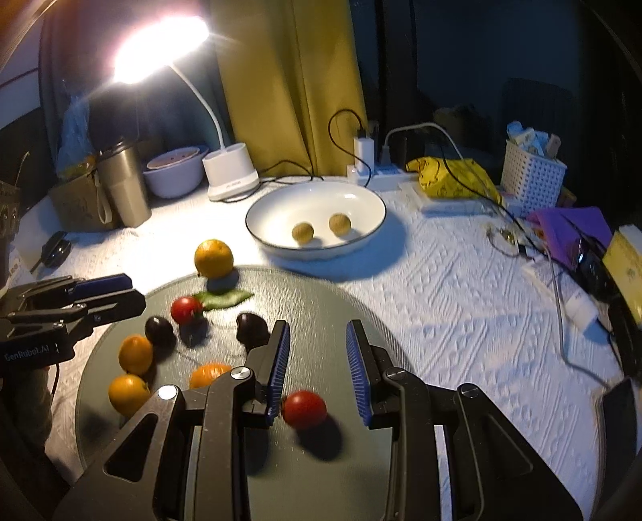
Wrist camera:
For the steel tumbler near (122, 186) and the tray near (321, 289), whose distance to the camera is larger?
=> the steel tumbler
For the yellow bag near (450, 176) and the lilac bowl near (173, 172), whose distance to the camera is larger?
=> the lilac bowl
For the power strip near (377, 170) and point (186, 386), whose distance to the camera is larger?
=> the power strip near (377, 170)
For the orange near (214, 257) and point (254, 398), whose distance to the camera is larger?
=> the orange near (214, 257)
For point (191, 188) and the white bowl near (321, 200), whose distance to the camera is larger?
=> point (191, 188)
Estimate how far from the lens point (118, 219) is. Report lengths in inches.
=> 14.0 in
